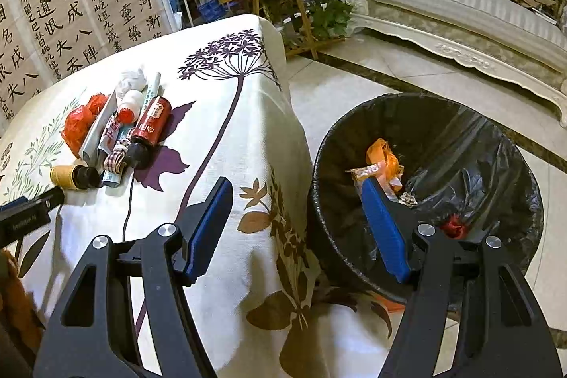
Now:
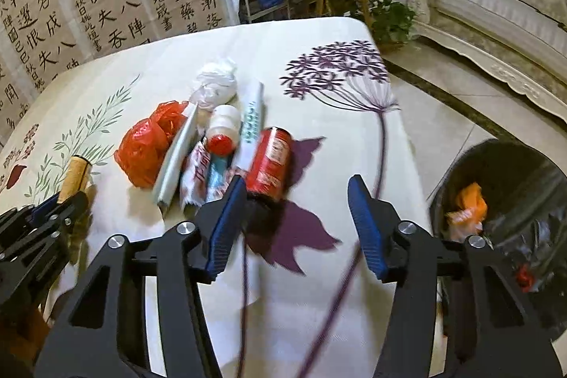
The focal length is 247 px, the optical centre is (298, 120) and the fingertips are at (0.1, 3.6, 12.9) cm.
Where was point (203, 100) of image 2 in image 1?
[121, 91]
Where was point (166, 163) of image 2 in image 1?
[90, 130]
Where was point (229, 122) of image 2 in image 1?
[132, 99]
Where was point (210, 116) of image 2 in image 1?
[122, 98]
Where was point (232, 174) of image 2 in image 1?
[131, 132]
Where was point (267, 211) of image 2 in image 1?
[146, 152]
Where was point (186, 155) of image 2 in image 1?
[104, 125]
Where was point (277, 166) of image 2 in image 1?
[154, 120]
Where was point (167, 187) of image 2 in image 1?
[88, 144]
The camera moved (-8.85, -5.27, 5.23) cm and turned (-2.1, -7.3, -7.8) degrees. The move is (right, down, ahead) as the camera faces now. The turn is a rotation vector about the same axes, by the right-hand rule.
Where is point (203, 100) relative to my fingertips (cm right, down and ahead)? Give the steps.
Same point in image 1: (121, 91)
Lens distortion: too large to triangulate
Estimated depth ≈ 21.1 cm
Right of the camera ≈ -8.6 cm
Down from the camera ≈ -1.8 cm
From the fingertips = (right, down, depth) - fingertips = (-8.6, -1.8, 21.1) - (0.1, 3.6, 12.9) = (-8.7, -5.4, 8.2) cm
If I closed now, would that point be between the fingertips? no
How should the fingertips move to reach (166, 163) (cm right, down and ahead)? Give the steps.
Same point in image 1: (90, 130)
Lens distortion: too large to triangulate
Estimated depth ≈ 15.0 cm
Right of the camera ≈ -9.0 cm
Down from the camera ≈ 3.0 cm
From the fingertips = (right, down, depth) - fingertips = (-9.0, 3.0, 15.0) - (0.1, 3.6, 12.9) = (-9.1, -0.6, 2.1) cm
If I closed now, would that point be between the fingertips? no
